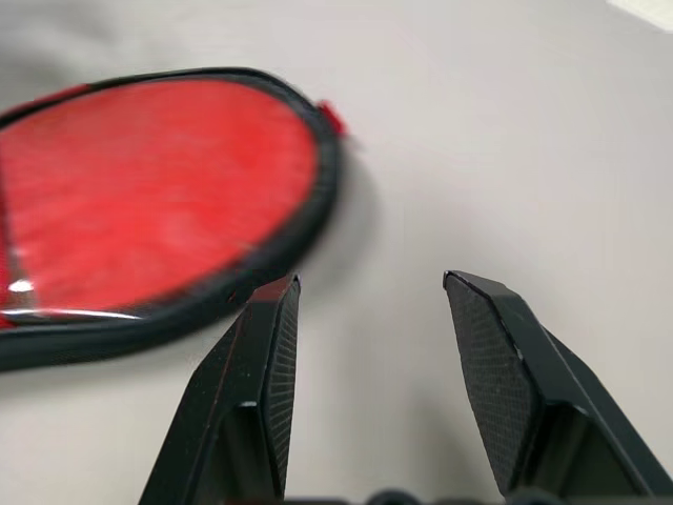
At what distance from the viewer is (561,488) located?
6.4 centimetres

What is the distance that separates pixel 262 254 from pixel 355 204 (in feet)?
0.197

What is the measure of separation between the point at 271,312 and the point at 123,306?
0.098m

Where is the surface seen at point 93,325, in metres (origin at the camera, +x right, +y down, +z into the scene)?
(-0.085, 0.026, 0.146)

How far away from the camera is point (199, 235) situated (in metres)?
0.167

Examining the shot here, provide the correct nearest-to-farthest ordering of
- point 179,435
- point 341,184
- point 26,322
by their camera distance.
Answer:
point 179,435, point 26,322, point 341,184

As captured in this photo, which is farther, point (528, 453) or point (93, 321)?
point (93, 321)

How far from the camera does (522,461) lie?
0.213 feet

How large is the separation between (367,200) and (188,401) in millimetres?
154

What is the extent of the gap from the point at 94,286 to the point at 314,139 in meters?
0.117

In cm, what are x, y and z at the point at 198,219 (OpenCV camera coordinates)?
(-5.5, -1.4, 17.1)

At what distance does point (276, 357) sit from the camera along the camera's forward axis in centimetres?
6.8

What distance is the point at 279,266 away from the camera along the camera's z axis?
0.167 m

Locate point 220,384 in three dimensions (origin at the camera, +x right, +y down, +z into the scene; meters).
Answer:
(-0.017, 0.020, 0.063)

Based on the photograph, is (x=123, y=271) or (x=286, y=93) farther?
(x=286, y=93)

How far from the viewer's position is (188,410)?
2.41 inches

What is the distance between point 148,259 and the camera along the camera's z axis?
0.160 m

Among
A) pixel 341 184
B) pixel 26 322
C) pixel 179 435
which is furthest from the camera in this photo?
pixel 341 184

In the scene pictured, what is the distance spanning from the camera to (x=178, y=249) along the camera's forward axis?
0.163 metres

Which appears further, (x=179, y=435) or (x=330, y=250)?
(x=330, y=250)

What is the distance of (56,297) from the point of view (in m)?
0.151

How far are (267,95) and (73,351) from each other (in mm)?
152
